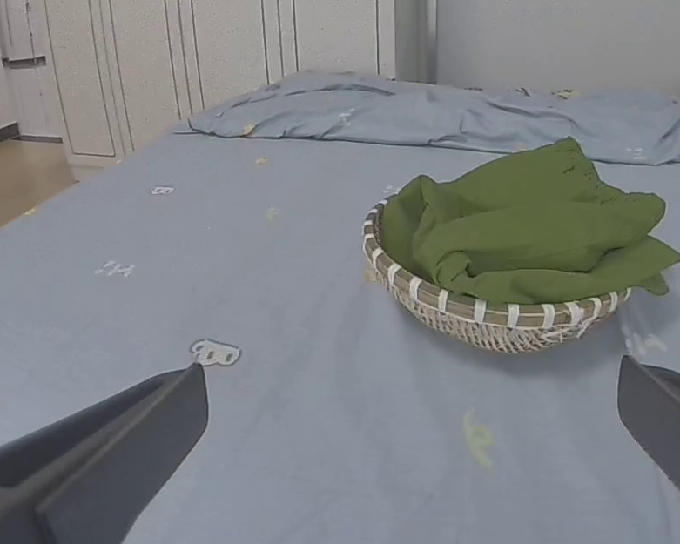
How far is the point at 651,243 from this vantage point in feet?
1.260

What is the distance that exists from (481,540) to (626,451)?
13.0 centimetres

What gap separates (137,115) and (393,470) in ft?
5.968

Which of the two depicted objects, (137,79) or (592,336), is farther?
(137,79)

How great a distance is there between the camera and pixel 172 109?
5.451ft

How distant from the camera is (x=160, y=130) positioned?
1.731 meters

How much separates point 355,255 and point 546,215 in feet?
0.838

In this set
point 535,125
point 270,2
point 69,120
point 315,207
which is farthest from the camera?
point 69,120

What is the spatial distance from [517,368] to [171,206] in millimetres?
575

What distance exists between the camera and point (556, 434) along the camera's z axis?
329mm

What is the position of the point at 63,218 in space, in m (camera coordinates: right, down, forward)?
(-0.456, -0.067, 0.700)

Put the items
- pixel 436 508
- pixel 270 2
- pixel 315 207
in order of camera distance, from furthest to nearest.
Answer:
pixel 270 2 → pixel 315 207 → pixel 436 508

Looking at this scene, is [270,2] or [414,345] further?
[270,2]

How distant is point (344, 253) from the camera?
1.893 ft

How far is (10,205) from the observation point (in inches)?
79.89

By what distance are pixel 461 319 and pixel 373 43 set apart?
3.953 ft

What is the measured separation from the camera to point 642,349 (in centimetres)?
37.4

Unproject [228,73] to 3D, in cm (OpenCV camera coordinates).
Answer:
(-41.8, -68.5, 150.2)

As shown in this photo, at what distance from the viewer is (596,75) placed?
60.24 inches

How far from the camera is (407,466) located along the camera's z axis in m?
0.330

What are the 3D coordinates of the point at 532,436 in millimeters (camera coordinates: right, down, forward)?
(142, 133, 332)

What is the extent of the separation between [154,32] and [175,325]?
147.1cm

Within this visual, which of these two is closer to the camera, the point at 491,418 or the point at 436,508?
the point at 436,508
